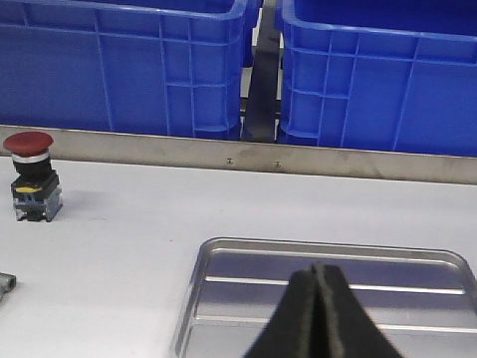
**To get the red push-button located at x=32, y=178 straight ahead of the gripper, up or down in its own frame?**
Down.

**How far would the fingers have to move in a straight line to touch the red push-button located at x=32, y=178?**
40.9 centimetres.

